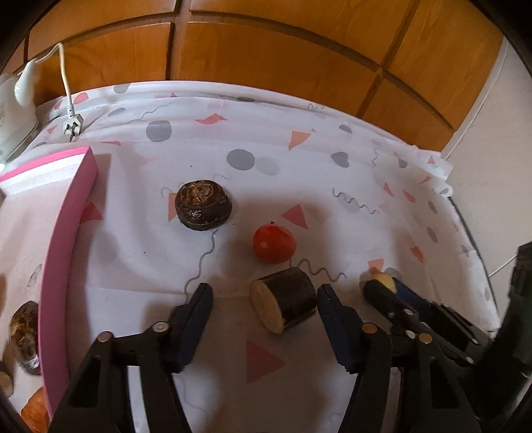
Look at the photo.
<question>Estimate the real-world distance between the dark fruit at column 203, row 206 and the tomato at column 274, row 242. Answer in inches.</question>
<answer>~2.2 in</answer>
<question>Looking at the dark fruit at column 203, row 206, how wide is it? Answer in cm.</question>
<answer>~4.0 cm</answer>
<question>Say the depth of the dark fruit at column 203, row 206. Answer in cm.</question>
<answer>~13.8 cm</answer>
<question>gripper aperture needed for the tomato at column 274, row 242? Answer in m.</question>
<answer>~0.030 m</answer>
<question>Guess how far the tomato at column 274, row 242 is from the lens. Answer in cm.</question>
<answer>~13.8 cm</answer>
